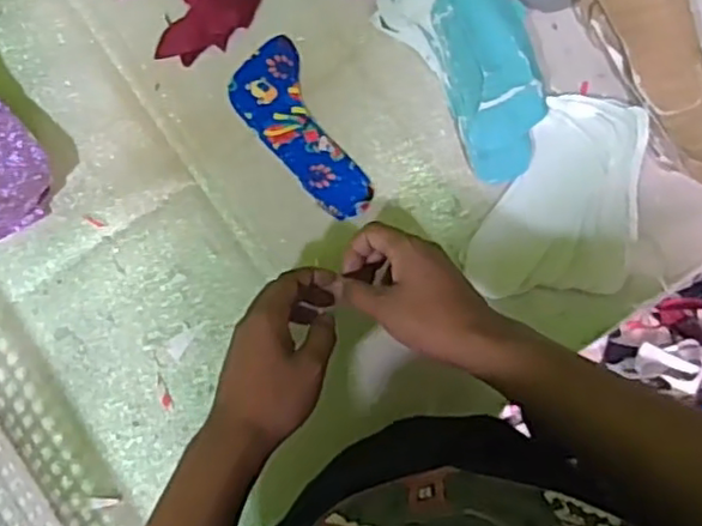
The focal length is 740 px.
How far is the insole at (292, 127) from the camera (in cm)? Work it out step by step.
Opposite edges: (253, 53), (346, 220)
Actual size ≈ 18.0 cm
Apparent size = sqrt((346 - 253)^2 + (220 - 53)^2) = 191 px
Distance from the camera = focal length * actual size / apparent size = 740 * 18.0 / 191 = 69.7 cm
